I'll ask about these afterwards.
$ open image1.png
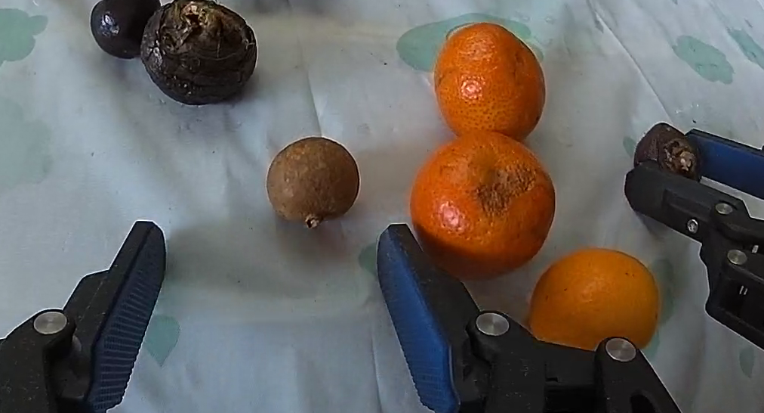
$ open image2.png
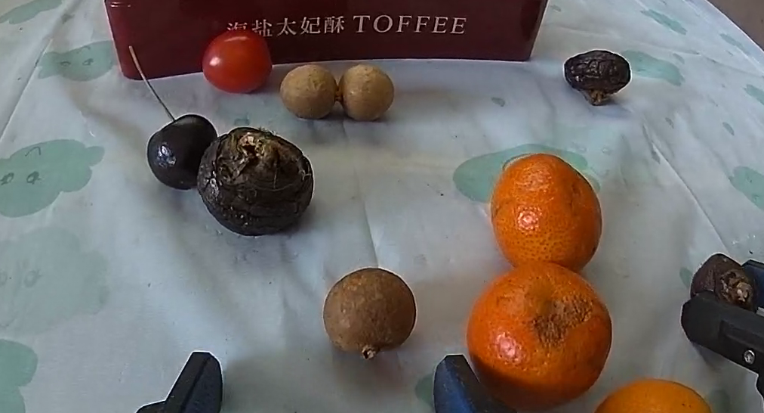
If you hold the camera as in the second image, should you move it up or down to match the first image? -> Down
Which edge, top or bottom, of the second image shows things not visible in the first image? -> Top
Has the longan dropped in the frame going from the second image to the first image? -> No
